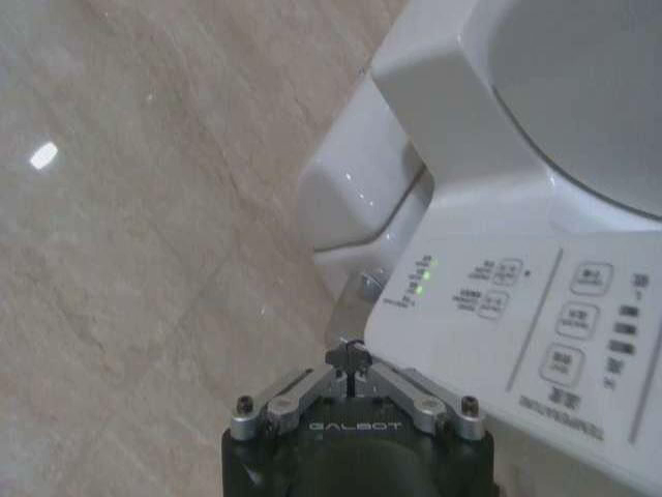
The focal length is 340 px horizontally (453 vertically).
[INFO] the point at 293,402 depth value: 12 cm
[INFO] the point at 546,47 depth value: 14 cm
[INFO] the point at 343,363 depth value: 16 cm
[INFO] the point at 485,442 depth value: 11 cm
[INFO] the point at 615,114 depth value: 14 cm
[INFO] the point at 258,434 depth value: 11 cm
